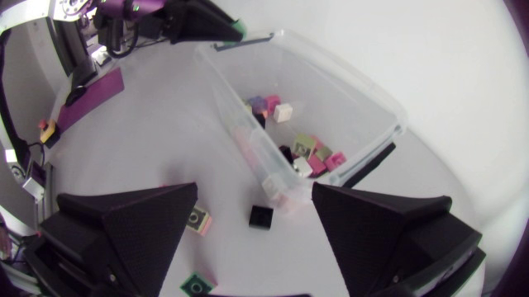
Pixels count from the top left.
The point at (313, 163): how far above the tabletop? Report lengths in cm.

3.3 cm.

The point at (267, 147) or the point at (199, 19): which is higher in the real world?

The point at (199, 19).

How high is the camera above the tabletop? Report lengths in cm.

29.3 cm.

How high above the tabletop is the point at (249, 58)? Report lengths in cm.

13.0 cm.

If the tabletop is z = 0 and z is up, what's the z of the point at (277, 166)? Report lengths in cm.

17.3 cm.

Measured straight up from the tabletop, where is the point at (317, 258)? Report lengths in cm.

0.0 cm.

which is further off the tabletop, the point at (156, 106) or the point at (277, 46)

The point at (277, 46).

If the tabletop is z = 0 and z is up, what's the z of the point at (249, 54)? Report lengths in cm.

13.8 cm.

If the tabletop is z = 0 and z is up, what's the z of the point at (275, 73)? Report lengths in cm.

8.6 cm.

